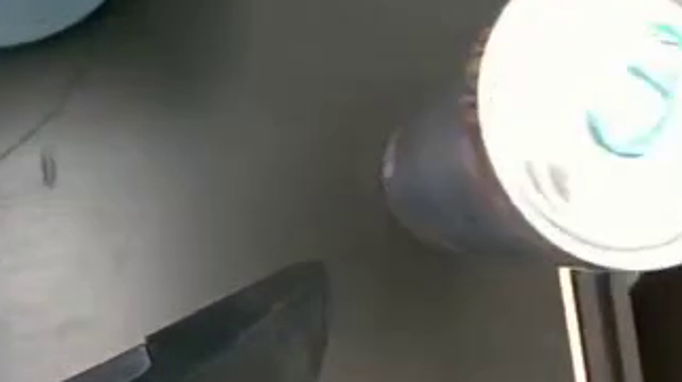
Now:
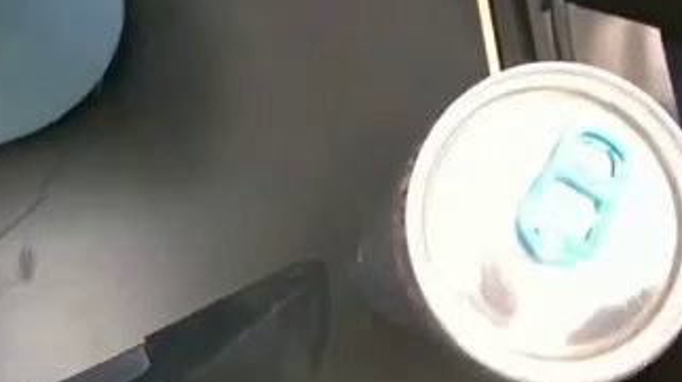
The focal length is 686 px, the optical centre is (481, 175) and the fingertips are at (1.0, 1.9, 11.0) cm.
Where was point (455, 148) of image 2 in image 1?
[521, 34]
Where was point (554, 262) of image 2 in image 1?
[622, 151]
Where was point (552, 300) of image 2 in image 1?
[615, 189]
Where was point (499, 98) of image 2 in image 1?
out of view
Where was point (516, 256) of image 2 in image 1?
[585, 141]
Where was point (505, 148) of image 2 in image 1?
[581, 34]
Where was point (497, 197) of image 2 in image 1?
[565, 85]
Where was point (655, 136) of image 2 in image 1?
out of view
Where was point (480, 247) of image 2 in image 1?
[548, 134]
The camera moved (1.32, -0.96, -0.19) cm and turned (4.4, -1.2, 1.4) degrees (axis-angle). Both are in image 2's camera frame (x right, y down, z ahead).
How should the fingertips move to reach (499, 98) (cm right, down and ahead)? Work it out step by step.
Match in image 1: out of view, so can't triangulate
Estimated depth ≈ 10.4 cm
Right of the camera = (x - centre x) × depth / focal length = (499 - 481) × 10.4 / 686 = 0.3 cm
Down from the camera = (y - centre y) × depth / focal length = (98 - 175) × 10.4 / 686 = -1.2 cm
From the fingertips = (right, down, depth) - fingertips = (0.3, -1.2, 10.4) - (1.0, 1.9, 11.0) = (-0.7, -3.1, -0.6) cm
Between the fingers? no
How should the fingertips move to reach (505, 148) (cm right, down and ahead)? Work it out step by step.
Match in image 1: (581, 34)
Lens distortion: small
With the camera's turn undone = (581, 34) rotated by (-4.4, 1.2, -1.4) degrees = (592, 85)
Disparity in x = 592 - 505 = 87 px
Pixels from centre = 592 - 481 = 111 px
Depth = (focal length × move right - pixels from centre × move ahead) / disparity = (686 × 1.32 - 111 × (-0.19)) / 87 = (905.52 - (-21.09)) / 87 = 926.61 / 87 = 10.7 cm
Right of the camera = (x - centre x) × depth / focal length = (505 - 481) × 10.7 / 686 = 0.4 cm
Down from the camera = (y - centre y) × depth / focal length = (148 - 175) × 10.7 / 686 = -0.4 cm
From the fingertips = (right, down, depth) - fingertips = (0.4, -0.4, 10.7) - (1.0, 1.9, 11.0) = (-0.6, -2.3, -0.3) cm
Between the fingers? no
